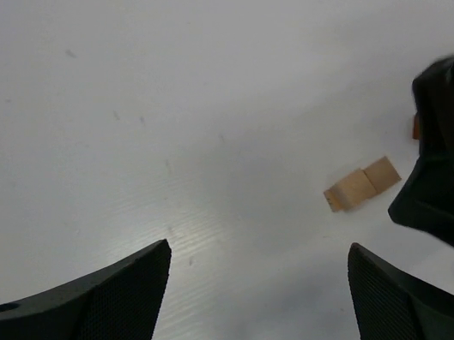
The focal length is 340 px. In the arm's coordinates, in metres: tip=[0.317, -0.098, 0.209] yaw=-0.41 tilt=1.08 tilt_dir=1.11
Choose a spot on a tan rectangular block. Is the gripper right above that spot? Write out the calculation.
Tan rectangular block: at (383, 175)
Spot straight below the gripper: (245, 262)
Error right in the image ≈ 0.132 m
Error up in the image ≈ 0.087 m
Image right, in the arm's axes = (cos(yaw), sin(yaw)) = (cos(-0.41), sin(-0.41)) = (0.917, -0.399)
Image up, in the arm's axes = (-sin(yaw), cos(yaw)) = (0.399, 0.917)
Move = error right · image right + error up · image up = 0.132 · (0.917, -0.399) + 0.087 · (0.399, 0.917) = (0.156, 0.027) m
Goal = tip + move = (0.317, -0.098) + (0.156, 0.027) = (0.473, -0.071) m
Distance to move = √(0.156² + 0.027²) = 0.158 m
Lined up (within 0.02 m)? 0.158 ≥ 0.02, so no
